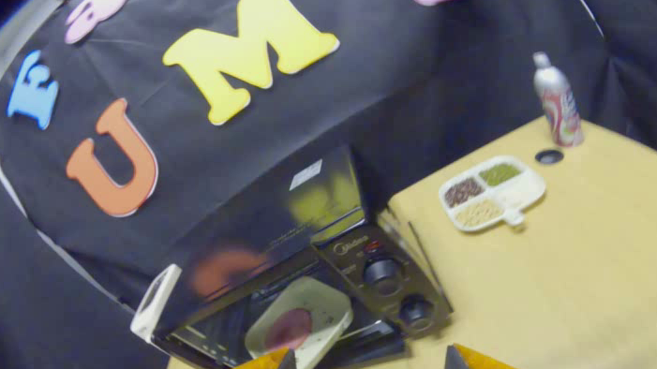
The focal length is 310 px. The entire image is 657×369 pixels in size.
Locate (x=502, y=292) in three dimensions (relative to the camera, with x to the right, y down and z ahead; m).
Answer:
(0.196, 0.132, 0.274)

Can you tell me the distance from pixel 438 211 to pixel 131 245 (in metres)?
0.71

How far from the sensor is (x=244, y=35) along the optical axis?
537mm

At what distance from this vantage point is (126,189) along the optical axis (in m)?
0.61

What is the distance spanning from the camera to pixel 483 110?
1.845 ft

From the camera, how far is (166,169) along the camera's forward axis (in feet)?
2.02

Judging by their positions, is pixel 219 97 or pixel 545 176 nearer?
pixel 545 176

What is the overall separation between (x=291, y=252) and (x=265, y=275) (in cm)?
3.4

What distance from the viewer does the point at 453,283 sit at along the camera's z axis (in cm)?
33.1

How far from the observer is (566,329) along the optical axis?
0.18 metres

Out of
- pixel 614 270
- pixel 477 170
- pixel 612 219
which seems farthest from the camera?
pixel 477 170

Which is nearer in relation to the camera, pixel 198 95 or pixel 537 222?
pixel 537 222

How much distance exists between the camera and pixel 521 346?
201mm

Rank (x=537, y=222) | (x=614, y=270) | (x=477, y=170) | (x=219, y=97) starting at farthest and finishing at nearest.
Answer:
(x=219, y=97) > (x=477, y=170) > (x=537, y=222) > (x=614, y=270)

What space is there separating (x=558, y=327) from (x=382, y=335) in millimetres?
192

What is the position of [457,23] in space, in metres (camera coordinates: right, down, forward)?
(0.245, -0.398, 0.496)

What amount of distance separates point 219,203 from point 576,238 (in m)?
0.67

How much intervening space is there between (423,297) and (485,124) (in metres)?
0.50

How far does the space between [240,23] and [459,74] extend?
0.47 meters

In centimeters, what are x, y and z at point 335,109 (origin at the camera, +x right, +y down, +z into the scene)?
(1.0, -17.2, 58.4)

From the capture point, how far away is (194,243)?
642 mm

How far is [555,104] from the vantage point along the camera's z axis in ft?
1.14
